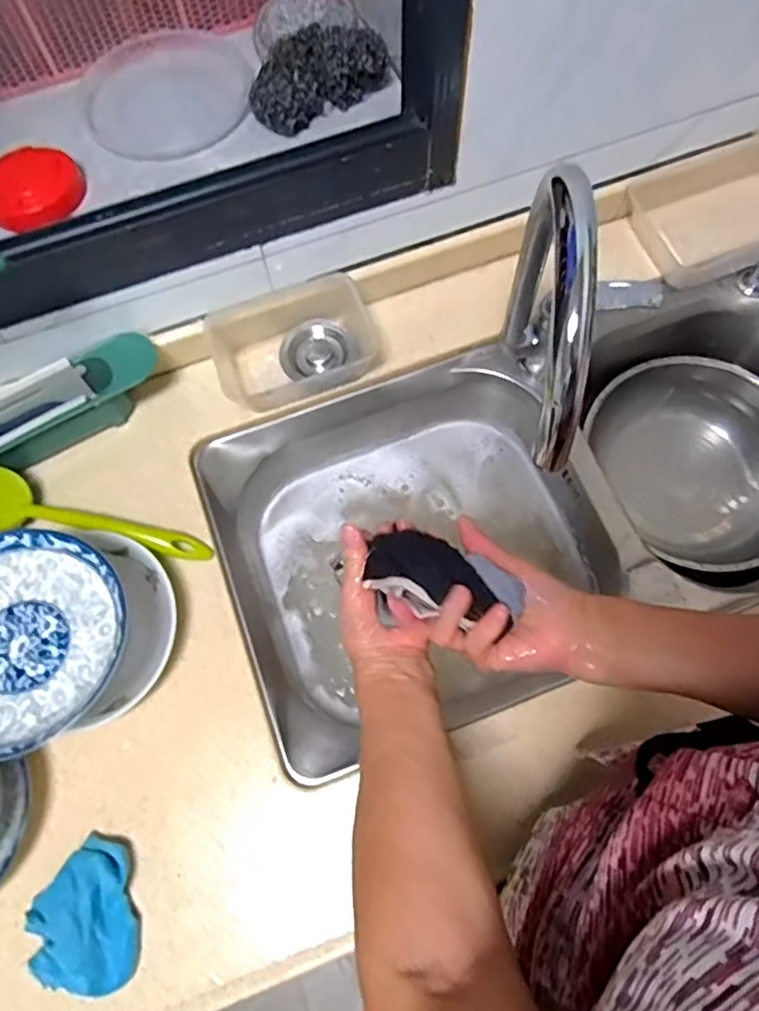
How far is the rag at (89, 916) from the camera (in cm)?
52.1
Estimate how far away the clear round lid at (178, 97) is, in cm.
65.5
